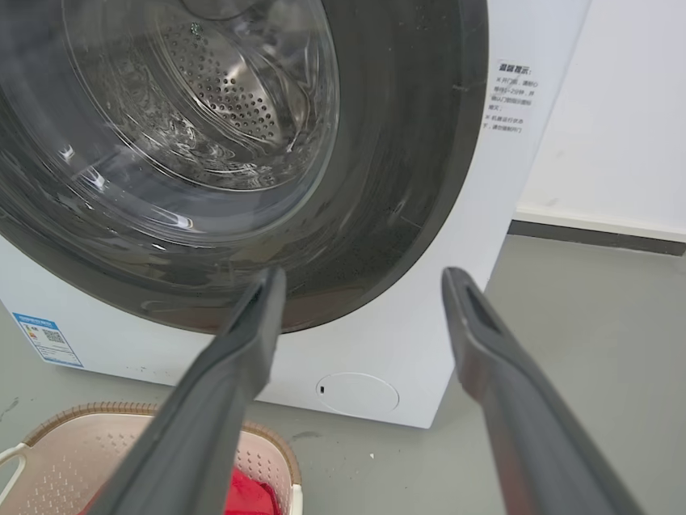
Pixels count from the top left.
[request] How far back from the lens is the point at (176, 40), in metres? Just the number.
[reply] 0.354
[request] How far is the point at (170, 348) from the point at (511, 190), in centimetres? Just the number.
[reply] 47.4
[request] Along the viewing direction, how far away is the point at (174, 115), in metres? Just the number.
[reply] 0.395
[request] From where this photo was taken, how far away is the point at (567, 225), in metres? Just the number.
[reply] 0.988
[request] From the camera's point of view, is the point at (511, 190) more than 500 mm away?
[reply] No
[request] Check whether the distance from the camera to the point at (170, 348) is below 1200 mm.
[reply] Yes
